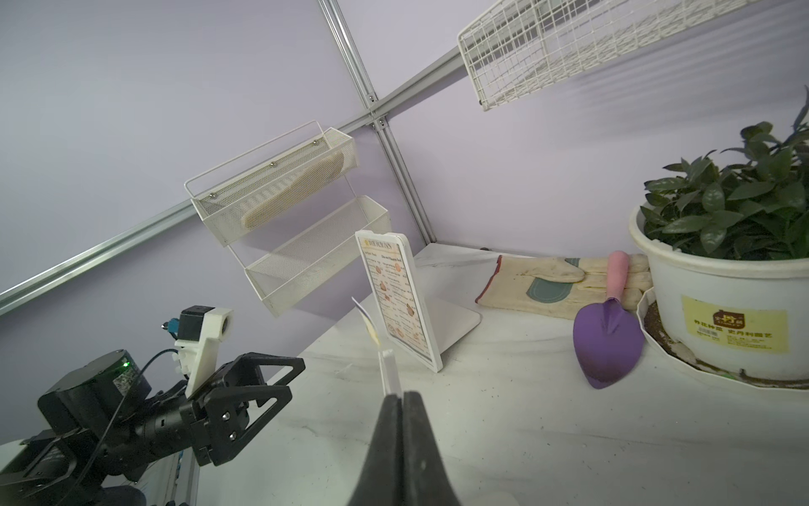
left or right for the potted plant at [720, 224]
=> right
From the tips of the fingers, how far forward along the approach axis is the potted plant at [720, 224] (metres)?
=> 0.145 m
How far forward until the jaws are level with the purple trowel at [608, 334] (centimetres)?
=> 20.6 cm
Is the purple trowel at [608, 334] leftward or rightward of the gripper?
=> right
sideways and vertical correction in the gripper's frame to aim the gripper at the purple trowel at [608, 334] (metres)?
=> 0.254 m to the right, then 0.157 m down
